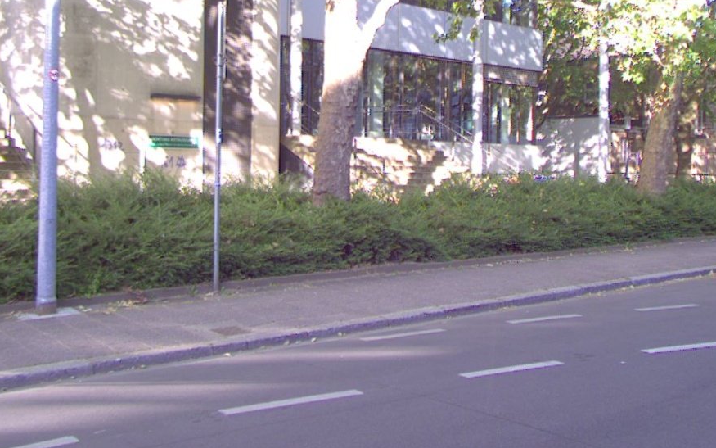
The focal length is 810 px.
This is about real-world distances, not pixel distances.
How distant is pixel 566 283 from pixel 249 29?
11062 mm

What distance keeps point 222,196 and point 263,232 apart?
1.41 meters

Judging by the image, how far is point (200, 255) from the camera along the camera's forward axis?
9.35m

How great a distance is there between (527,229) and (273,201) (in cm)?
460

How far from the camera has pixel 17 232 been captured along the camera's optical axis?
8.47 metres

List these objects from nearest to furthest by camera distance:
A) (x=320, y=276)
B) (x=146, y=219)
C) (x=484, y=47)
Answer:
(x=146, y=219) < (x=320, y=276) < (x=484, y=47)

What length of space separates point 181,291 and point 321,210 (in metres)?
2.63

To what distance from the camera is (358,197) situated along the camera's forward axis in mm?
11832

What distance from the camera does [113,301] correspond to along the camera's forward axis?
27.8 ft

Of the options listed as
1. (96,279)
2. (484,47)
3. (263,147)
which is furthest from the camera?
(484,47)

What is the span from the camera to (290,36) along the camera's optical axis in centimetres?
2105

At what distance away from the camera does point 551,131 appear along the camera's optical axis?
4521 centimetres

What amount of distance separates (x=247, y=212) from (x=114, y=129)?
759 centimetres

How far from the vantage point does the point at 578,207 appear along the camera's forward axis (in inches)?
603

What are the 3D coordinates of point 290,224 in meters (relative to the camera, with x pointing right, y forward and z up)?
(-0.89, 10.69, -0.01)

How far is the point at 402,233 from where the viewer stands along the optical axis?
11537mm

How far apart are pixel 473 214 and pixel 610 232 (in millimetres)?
3461

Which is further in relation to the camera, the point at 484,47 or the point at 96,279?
the point at 484,47

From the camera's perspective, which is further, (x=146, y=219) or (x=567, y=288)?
(x=567, y=288)

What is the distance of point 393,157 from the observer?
2158 centimetres

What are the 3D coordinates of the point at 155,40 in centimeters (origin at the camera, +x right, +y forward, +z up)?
(-442, 1741, 386)

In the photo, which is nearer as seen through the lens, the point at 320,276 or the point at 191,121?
the point at 320,276

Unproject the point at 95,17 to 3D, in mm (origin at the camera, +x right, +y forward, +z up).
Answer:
(-5460, 16438, 4113)
